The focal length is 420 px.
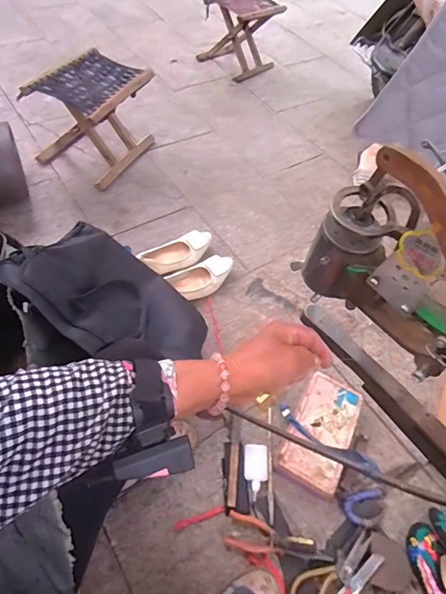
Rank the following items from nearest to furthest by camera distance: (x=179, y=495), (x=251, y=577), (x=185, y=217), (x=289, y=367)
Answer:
(x=289, y=367)
(x=251, y=577)
(x=179, y=495)
(x=185, y=217)

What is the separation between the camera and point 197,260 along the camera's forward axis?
1061 mm

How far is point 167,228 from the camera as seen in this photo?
1.151 m

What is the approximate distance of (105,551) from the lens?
2.391 ft

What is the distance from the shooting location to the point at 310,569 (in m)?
0.746

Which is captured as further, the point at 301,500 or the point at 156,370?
the point at 301,500

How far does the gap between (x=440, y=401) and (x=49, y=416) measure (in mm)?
862

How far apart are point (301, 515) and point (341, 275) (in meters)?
0.573

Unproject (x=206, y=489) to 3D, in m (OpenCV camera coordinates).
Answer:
(-0.031, 0.353, 0.800)

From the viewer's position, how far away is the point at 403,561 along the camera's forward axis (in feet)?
2.525

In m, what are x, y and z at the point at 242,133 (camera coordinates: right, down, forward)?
(0.065, -0.572, 1.405)

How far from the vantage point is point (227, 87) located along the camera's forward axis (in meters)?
1.511

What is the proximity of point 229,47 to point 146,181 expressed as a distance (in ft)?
2.534

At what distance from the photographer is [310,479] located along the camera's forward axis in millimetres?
796

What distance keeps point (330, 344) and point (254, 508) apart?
450 mm

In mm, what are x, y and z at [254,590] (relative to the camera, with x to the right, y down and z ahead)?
(47, 452, 689)

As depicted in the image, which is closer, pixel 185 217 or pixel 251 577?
pixel 251 577

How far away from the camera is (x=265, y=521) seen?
30.49 inches

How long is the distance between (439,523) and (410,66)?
0.870m

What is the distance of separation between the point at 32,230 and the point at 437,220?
1.044 meters

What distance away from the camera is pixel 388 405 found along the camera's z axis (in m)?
0.472

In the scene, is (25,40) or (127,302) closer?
(127,302)

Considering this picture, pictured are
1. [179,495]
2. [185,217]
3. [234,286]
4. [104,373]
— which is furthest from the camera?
[185,217]
